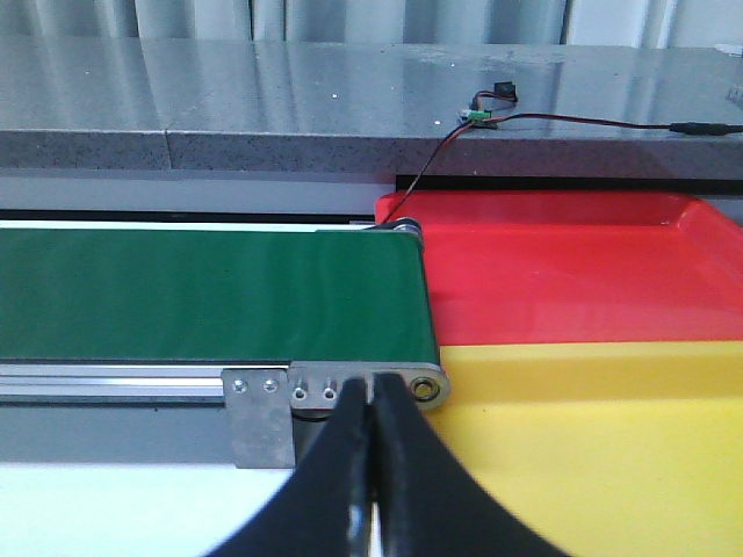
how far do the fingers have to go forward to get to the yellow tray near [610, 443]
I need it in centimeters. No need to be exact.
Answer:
18 centimeters.
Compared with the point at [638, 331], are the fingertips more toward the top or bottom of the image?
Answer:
Bottom.
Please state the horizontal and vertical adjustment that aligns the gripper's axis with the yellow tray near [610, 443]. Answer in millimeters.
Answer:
Right: 135 millimeters; down: 141 millimeters.
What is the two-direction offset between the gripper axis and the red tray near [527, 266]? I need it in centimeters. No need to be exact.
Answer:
Right: 14 centimeters; down: 11 centimeters.
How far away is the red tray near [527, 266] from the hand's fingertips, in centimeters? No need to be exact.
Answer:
43 centimeters.
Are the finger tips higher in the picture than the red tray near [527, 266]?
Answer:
No.
